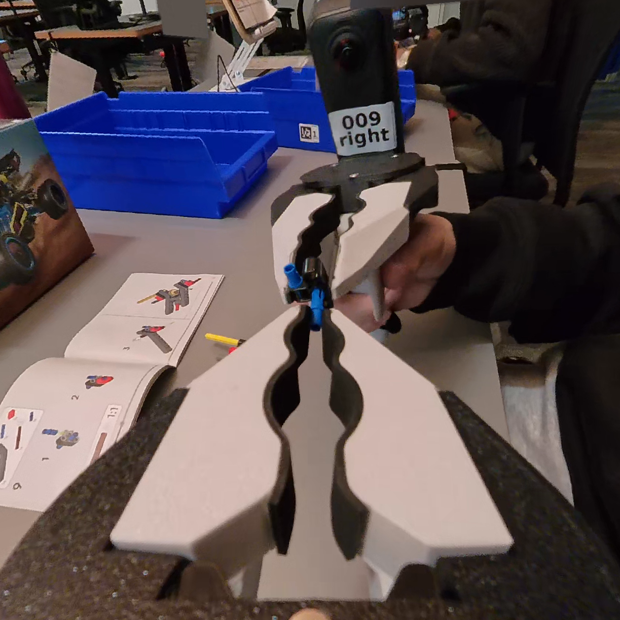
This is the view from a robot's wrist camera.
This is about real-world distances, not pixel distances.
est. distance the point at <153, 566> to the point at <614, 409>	0.30 metres
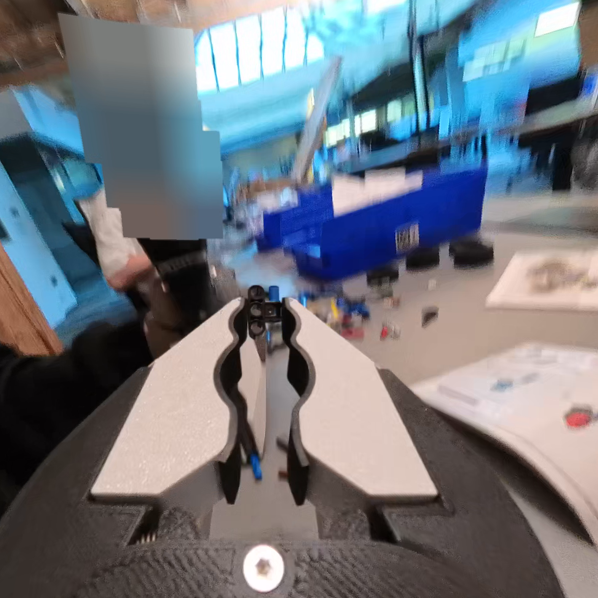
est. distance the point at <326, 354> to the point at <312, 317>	0.02 metres
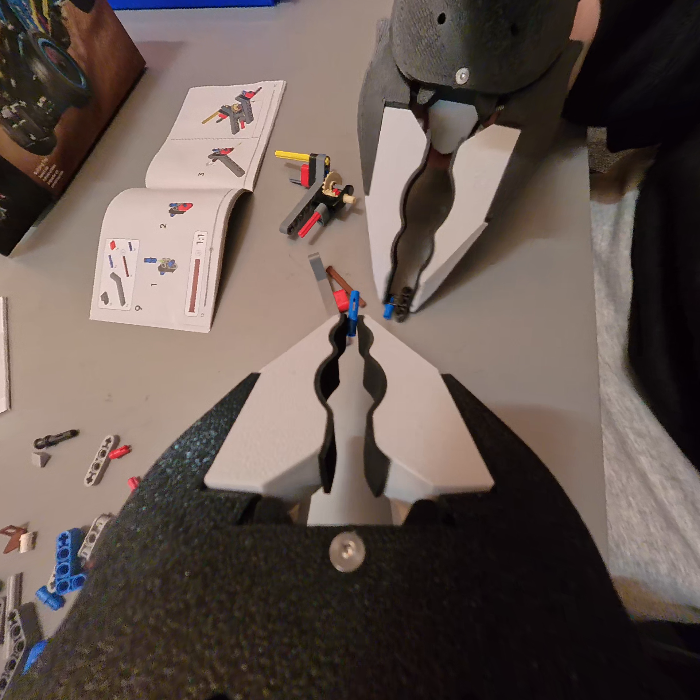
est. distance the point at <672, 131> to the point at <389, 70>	0.25 metres
